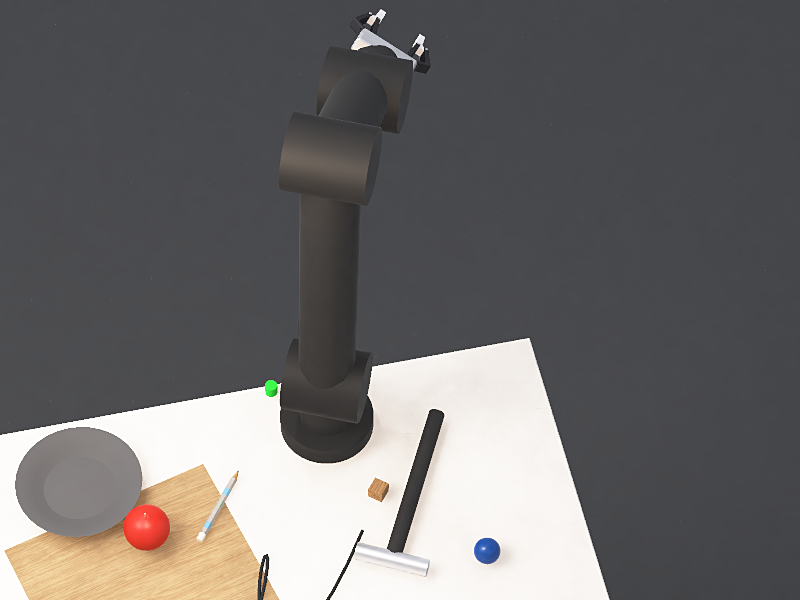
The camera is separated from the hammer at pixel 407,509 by 4.0 m.
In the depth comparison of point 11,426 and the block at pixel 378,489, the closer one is the block at pixel 378,489.
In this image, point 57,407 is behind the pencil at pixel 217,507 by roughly 1.2 m.
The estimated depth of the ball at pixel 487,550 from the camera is 4.0 m.
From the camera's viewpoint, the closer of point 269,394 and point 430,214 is point 269,394.
